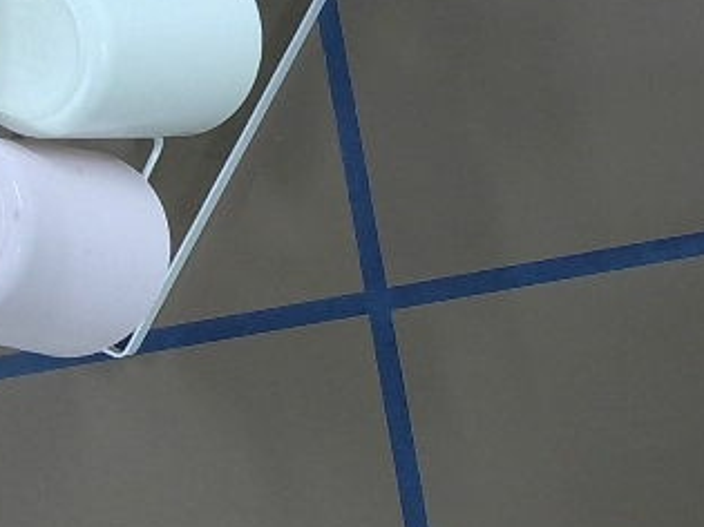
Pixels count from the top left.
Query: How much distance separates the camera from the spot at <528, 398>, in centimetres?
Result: 44.8 cm
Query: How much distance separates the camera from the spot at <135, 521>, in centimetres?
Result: 46.2 cm
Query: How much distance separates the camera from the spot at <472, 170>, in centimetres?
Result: 45.5 cm
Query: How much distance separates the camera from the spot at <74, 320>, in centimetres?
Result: 34.3 cm
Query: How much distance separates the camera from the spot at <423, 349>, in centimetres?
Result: 45.3 cm
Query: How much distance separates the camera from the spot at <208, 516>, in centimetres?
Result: 45.9 cm
